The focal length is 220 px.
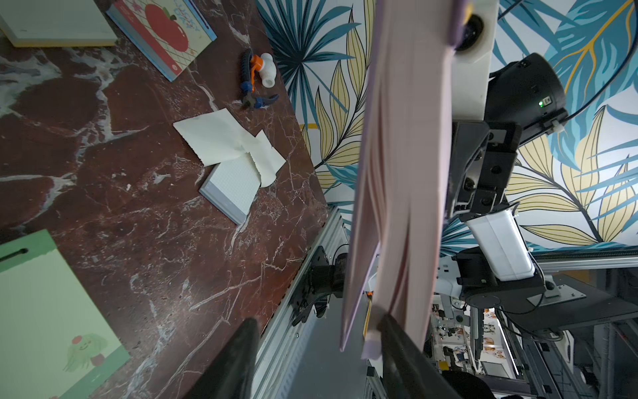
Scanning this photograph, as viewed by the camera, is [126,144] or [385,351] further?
[126,144]

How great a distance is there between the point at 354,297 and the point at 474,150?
0.133 m

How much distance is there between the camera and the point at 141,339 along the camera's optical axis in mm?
256

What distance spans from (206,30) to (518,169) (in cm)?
79.5

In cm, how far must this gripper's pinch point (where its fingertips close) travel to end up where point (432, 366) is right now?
4.4

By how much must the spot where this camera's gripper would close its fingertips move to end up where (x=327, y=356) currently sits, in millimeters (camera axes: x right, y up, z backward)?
(25, -342, -498)

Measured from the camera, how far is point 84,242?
22.9cm

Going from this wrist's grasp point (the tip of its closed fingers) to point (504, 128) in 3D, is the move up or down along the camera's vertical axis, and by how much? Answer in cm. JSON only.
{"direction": "up", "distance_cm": 10.2}

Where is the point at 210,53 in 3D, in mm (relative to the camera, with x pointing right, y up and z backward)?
(-205, 261, -425)

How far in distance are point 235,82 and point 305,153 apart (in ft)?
0.930

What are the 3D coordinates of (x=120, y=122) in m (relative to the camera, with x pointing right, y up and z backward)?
(-0.245, 0.088, -0.276)

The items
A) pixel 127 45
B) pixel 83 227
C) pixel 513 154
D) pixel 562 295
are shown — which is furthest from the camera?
pixel 562 295

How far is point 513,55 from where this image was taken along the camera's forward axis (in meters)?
0.515

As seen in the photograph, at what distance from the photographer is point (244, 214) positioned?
0.414 m

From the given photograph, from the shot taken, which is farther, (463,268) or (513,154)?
(463,268)

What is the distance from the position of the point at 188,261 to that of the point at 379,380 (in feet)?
2.799

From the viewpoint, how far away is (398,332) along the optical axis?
0.267 feet

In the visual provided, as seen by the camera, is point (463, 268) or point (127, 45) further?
point (463, 268)

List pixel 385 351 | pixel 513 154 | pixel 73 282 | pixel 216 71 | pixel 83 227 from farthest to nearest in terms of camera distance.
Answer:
1. pixel 216 71
2. pixel 83 227
3. pixel 73 282
4. pixel 513 154
5. pixel 385 351

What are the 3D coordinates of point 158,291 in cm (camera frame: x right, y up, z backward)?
(-20.1, -10.9, -28.1)

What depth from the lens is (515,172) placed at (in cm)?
60.5

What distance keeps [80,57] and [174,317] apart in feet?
1.015

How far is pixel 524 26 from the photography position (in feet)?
1.607

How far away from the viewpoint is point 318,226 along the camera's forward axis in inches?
27.36

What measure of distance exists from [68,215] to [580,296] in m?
1.069

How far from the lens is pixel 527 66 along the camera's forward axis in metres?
0.205

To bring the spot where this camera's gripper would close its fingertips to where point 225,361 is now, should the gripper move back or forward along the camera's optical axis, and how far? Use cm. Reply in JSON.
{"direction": "back", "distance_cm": 2.6}
